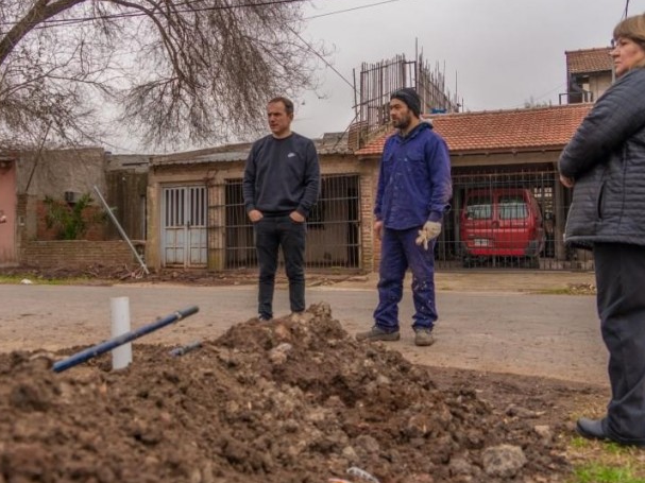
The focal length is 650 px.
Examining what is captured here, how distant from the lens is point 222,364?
8.84 ft

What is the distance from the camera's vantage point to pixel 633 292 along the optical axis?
272 centimetres

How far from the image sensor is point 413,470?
2.38 meters

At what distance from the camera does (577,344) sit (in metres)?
5.23

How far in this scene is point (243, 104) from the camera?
16.7 metres

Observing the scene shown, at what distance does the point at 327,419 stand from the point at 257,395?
1.00 feet

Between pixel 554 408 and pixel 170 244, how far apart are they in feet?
50.3

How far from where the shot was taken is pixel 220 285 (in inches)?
503

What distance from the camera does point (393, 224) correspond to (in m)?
5.00

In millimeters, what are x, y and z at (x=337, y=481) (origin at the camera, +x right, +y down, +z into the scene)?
(47, 784, 2118)

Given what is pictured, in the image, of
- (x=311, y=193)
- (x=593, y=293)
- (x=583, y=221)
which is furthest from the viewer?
(x=593, y=293)

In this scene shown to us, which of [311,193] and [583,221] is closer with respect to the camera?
[583,221]

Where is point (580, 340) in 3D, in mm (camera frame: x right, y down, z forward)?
(2099, 806, 5430)

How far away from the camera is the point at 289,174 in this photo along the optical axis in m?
5.14

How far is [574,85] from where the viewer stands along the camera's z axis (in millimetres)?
30067

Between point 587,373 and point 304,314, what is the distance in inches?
76.4

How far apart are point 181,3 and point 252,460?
16.6m

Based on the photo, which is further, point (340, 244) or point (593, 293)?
point (340, 244)

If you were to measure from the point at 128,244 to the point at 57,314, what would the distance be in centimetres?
1088

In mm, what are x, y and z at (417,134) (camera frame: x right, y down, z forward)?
(730, -833, 5082)

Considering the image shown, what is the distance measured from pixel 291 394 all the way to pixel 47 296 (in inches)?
310

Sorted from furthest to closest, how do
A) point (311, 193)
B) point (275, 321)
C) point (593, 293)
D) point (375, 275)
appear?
point (375, 275) → point (593, 293) → point (311, 193) → point (275, 321)

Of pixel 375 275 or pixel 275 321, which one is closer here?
pixel 275 321
